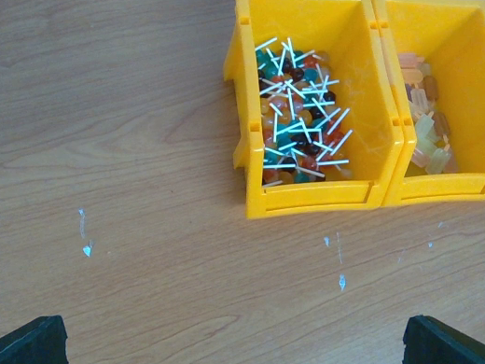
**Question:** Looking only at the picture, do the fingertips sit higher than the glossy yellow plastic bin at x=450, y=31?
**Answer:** no

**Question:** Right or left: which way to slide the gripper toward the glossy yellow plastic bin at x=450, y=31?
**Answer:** right

